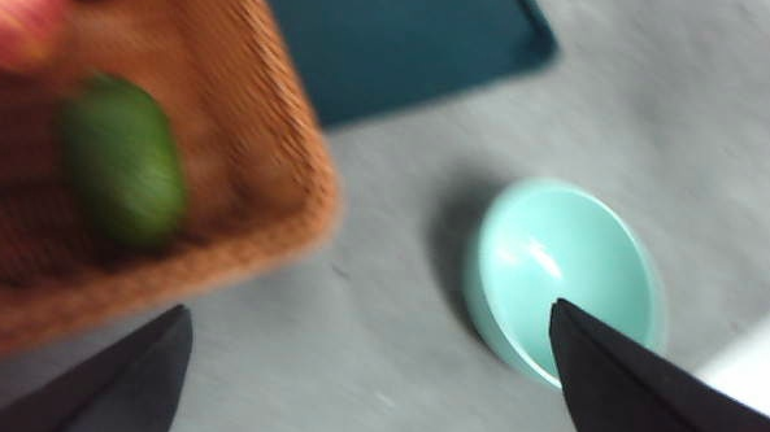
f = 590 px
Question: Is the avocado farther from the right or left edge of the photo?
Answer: right

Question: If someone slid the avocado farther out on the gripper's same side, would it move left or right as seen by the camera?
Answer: left

